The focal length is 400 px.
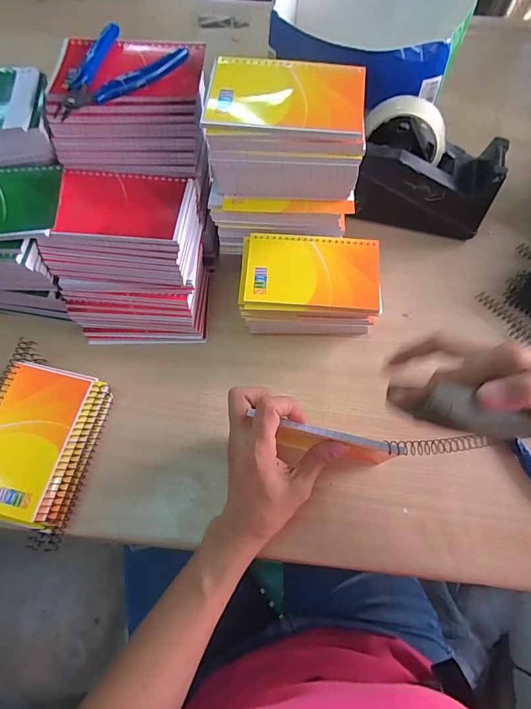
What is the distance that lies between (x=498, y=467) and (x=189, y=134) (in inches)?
16.99

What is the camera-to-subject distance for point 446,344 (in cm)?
31.5

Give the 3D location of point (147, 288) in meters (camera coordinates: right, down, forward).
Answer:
(-0.115, -0.063, 0.392)

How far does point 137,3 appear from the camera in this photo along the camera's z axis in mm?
703

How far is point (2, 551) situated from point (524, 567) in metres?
1.502

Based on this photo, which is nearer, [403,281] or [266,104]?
[266,104]

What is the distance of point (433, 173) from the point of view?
1.455 feet

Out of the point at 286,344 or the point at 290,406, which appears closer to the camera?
the point at 290,406

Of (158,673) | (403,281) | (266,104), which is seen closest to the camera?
(158,673)

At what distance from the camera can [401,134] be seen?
43.8 centimetres

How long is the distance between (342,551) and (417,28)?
2.167 ft

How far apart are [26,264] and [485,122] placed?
24.72 inches

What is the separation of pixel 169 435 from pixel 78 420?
0.280ft

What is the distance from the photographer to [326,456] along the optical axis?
327mm

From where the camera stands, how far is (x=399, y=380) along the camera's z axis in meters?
0.330

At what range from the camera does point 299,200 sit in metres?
0.403

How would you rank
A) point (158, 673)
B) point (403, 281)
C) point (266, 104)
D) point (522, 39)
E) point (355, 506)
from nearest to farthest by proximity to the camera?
point (158, 673) < point (266, 104) < point (355, 506) < point (403, 281) < point (522, 39)

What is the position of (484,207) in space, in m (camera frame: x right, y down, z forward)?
(0.249, -0.167, 0.462)

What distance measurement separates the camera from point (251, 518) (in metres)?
0.311

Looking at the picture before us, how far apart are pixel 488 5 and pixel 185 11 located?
1.589 m

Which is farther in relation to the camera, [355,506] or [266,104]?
[355,506]

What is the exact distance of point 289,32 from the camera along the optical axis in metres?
0.448

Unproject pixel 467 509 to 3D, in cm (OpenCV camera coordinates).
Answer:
(19.3, 14.8, 37.6)
